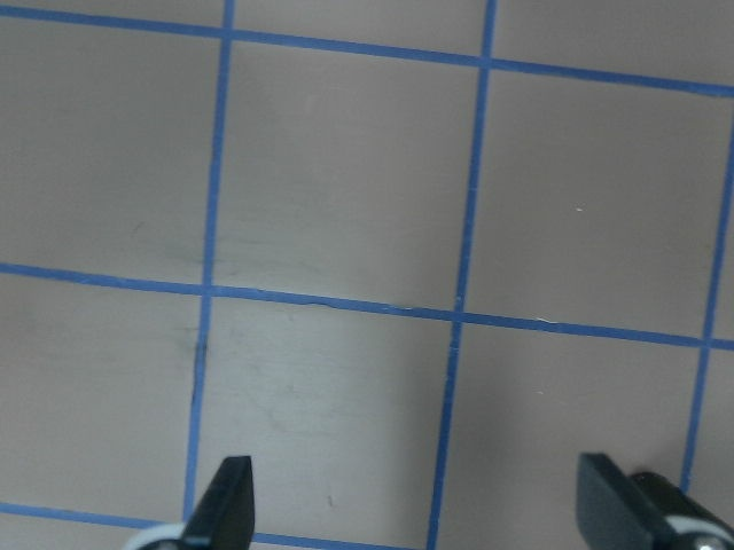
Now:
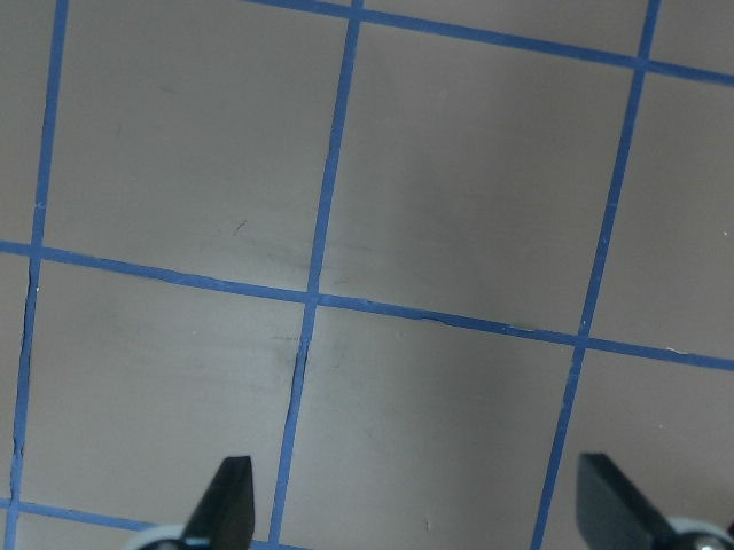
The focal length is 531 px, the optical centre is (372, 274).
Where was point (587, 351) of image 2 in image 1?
[464, 325]
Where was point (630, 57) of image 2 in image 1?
[474, 57]
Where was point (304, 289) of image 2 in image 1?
[199, 282]
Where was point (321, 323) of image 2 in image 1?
[217, 313]
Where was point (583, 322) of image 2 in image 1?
[457, 298]
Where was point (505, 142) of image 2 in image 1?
[372, 139]
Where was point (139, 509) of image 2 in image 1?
[58, 499]
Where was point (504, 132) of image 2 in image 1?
[370, 130]
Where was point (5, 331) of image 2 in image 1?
out of view
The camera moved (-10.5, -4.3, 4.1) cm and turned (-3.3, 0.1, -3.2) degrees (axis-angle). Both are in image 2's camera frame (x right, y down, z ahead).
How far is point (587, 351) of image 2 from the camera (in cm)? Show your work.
Match in image 1: (464, 325)
Lens distortion: small
Corrected for the turn = (464, 325) rotated by (3.3, -0.1, 3.2) degrees = (461, 299)
Parallax in x = 461 - 587 = -126 px
Pixels from centre = 461 - 372 = 89 px
Depth = (focal length * move right - pixels from centre * move ahead) / parallax = (531 * (-10.5) - 89 * 4.1) / (-126) = (-5575.5 - 364.9) / (-126) = -5940.4 / (-126) = 47.1 cm
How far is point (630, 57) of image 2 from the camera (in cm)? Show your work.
Match in image 1: (474, 57)
Lens distortion: small
Corrected for the turn = (474, 57) rotated by (3.3, -0.1, 3.2) degrees = (489, 27)
Parallax in x = 489 - 630 = -141 px
Pixels from centre = 489 - 372 = 117 px
Depth = (focal length * move right - pixels from centre * move ahead) / parallax = (531 * (-10.5) - 117 * 4.1) / (-141) = (-5575.5 - 479.7) / (-141) = -6055.2 / (-141) = 42.9 cm
